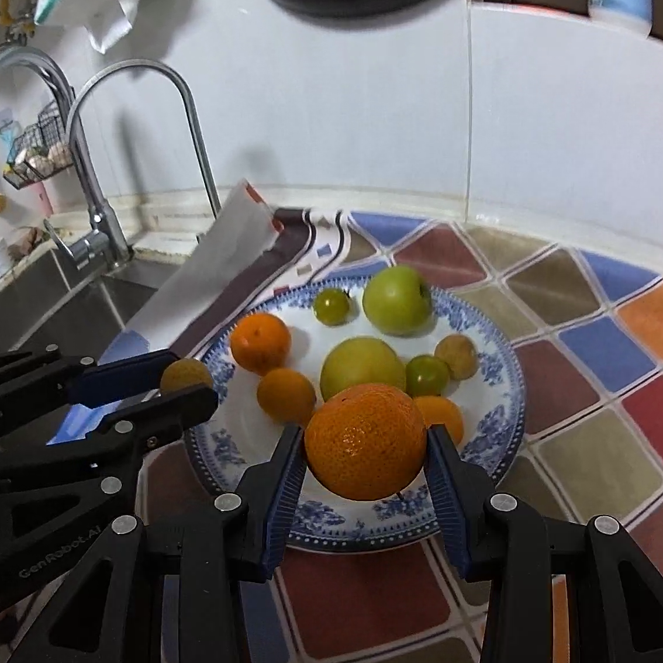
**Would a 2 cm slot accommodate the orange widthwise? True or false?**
False.

